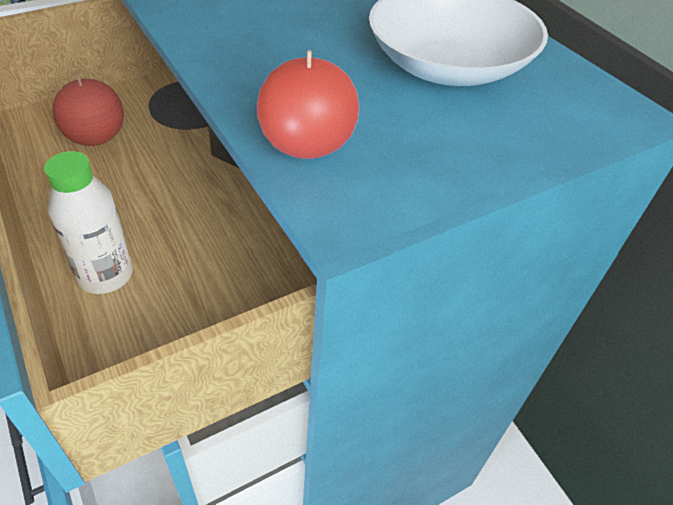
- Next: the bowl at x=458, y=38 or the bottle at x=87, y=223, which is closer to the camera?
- the bottle
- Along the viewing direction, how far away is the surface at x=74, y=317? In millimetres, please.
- 452 mm
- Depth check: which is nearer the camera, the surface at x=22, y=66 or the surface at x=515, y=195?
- the surface at x=515, y=195
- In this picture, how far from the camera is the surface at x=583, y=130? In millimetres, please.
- 433 mm
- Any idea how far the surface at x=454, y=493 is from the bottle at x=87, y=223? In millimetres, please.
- 741 mm
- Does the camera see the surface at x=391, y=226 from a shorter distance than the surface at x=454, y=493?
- yes
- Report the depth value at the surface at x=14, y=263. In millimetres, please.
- 363 mm
